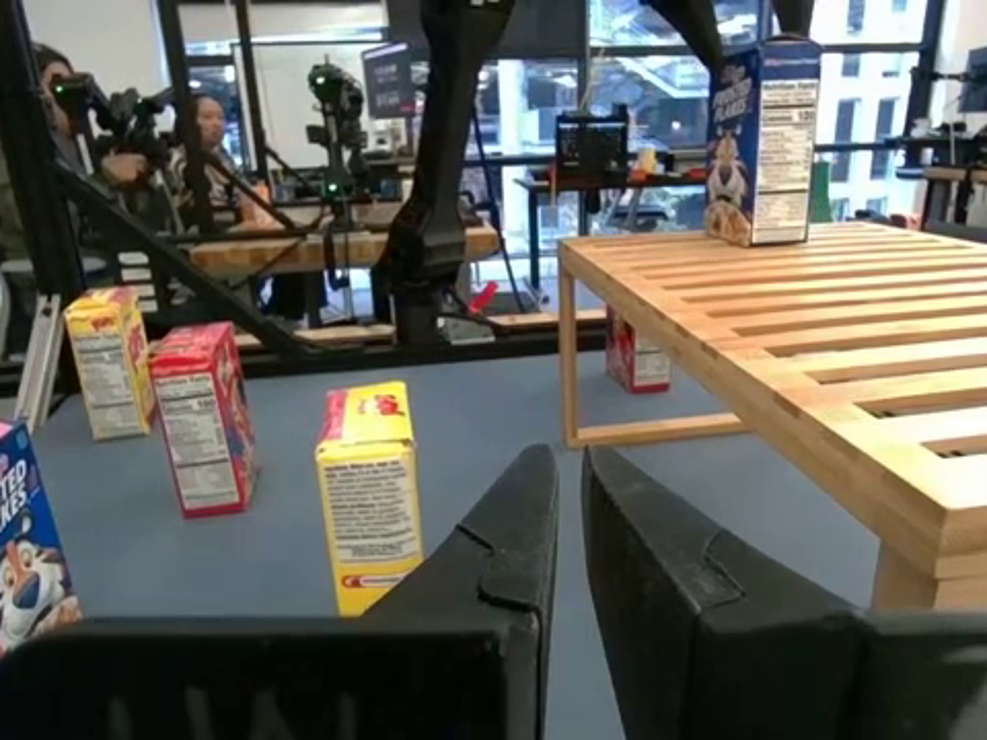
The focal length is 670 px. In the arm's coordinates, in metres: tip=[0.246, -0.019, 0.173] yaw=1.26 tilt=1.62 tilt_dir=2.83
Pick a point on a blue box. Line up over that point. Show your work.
Blue box: at (770, 79)
Spot straight below the gripper: (579, 608)
Offset right in the image ≈ 0.142 m
Offset up in the image ≈ 0.331 m
Image right, in the arm's axes = (cos(yaw), sin(yaw)) = (cos(1.26), sin(1.26)) = (0.306, 0.952)
Image up, in the arm's axes = (-sin(yaw), cos(yaw)) = (-0.952, 0.306)
Move = offset right × image right + offset up × image up = 0.142 × (0.306, 0.952) + 0.331 × (-0.952, 0.306) = (-0.272, 0.236) m
New position = tip + move = (0.246, -0.019) + (-0.272, 0.236) = (-0.026, 0.217) m
Distance to move = √((-0.272)² + 0.236²) = 0.360 m
Lined up before the move (within 0.02 m)? 0.360 ≥ 0.02, so no
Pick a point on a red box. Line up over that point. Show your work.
Red box: at (194, 358)
Spot straight below the gripper: (579, 608)
Offset right in the image ≈ -0.222 m
Offset up in the image ≈ 0.317 m
Image right, in the arm's axes = (cos(yaw), sin(yaw)) = (cos(1.26), sin(1.26)) = (0.306, 0.952)
Image up, in the arm's axes = (-sin(yaw), cos(yaw)) = (-0.952, 0.306)
Move = offset right × image right + offset up × image up = -0.222 × (0.306, 0.952) + 0.317 × (-0.952, 0.306) = (-0.370, -0.114) m
New position = tip + move = (0.246, -0.019) + (-0.370, -0.114) = (-0.124, -0.133) m
Distance to move = √((-0.370)² + (-0.114)²) = 0.387 m
Lined up before the move (within 0.02 m)? 0.387 ≥ 0.02, so no
